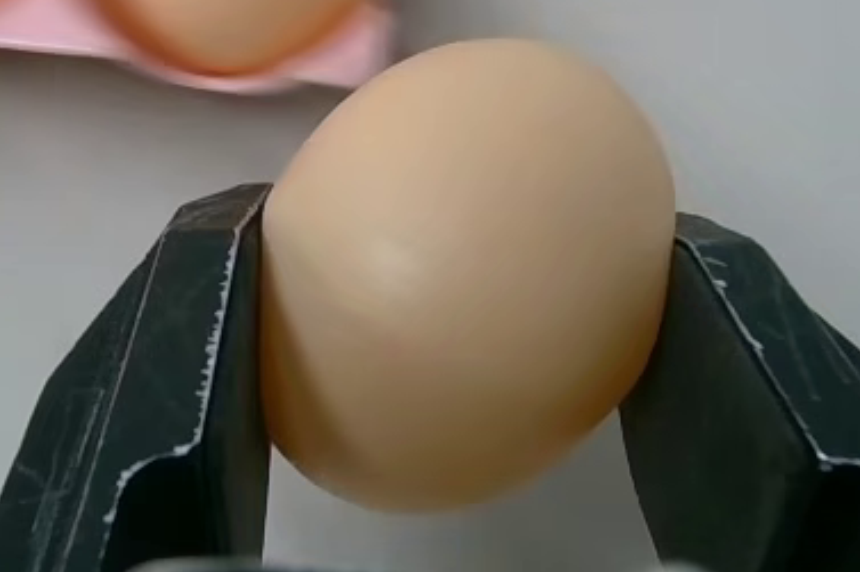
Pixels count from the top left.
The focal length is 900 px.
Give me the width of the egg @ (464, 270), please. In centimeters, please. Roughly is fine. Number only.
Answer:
4
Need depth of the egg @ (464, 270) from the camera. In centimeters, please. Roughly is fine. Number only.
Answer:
7
